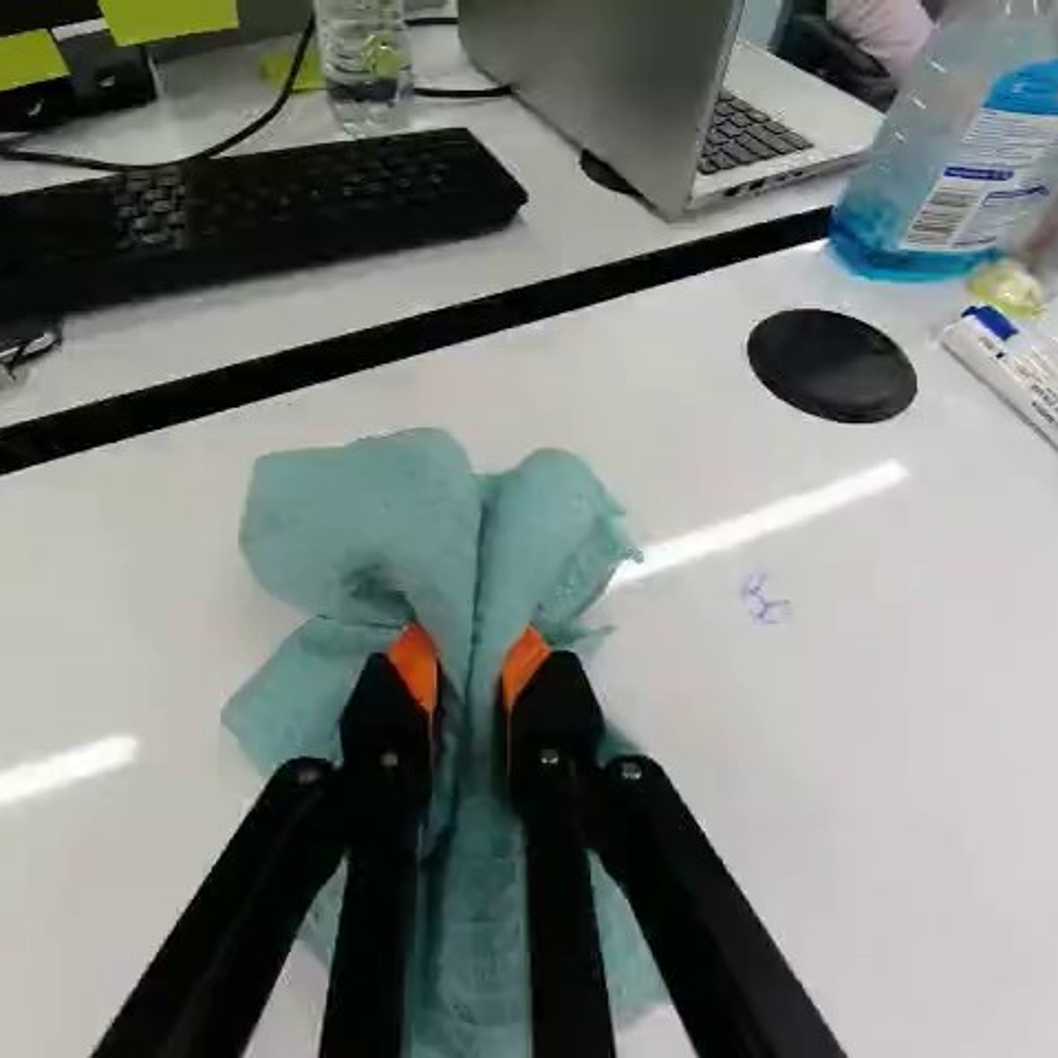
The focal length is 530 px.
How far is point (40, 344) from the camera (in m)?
0.29
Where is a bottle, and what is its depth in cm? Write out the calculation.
Pixel: (364, 38)
Endpoints: (323, 70), (411, 61)
Size in the image = √((411 - 323)² + (70 - 61)²) = 88 px
Physical size ≈ 6.3 cm
Distance = focal length × physical size / size in the image = 530 × 6.3 / 88 = 37.9 cm
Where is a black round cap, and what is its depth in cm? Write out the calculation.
Pixel: (825, 362)
Endpoints: (751, 339), (916, 394)
Size in the image = √((916 - 751)² + (394 - 339)²) = 174 px
Physical size ≈ 9.1 cm
Distance = focal length × physical size / size in the image = 530 × 9.1 / 174 = 27.7 cm
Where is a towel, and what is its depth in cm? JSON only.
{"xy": [378, 534], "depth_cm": 15.8}
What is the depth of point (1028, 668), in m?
0.21
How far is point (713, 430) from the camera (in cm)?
27.3
